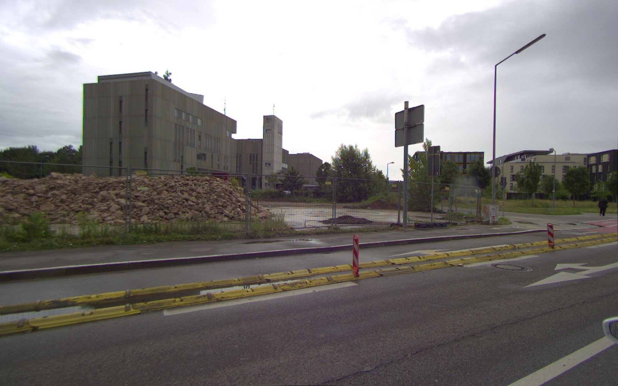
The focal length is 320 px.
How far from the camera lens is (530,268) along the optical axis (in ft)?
21.5

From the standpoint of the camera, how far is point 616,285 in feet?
17.2

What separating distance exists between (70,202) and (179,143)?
6489 cm

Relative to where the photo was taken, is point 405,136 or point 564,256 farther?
point 405,136

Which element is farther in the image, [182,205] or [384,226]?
[182,205]

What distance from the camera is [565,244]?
9.67m

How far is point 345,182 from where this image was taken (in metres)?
46.8

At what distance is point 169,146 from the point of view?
71.5 meters

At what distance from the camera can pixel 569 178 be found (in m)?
54.4

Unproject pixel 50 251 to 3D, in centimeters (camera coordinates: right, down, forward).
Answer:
(-588, 121, 714)

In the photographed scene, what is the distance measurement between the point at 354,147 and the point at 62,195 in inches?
1482

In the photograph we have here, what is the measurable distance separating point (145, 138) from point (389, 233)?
6754cm

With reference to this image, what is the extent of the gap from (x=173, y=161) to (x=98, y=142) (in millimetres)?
15659

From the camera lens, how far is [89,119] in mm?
69096

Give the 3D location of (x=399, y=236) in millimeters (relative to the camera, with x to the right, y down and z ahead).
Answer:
(2932, 1328, 10499)

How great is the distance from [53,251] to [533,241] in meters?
13.4

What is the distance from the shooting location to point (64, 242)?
7.82m

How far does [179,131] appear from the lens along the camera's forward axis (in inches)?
2947

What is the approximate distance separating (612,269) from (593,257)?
1373 mm

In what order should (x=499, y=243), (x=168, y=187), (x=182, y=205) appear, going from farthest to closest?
(x=168, y=187), (x=182, y=205), (x=499, y=243)

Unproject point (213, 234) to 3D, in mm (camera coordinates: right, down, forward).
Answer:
(-2954, 1152, 9599)

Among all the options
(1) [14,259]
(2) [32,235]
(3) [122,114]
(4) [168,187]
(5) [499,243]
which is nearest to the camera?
(1) [14,259]

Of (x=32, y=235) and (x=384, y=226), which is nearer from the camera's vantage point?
(x=32, y=235)
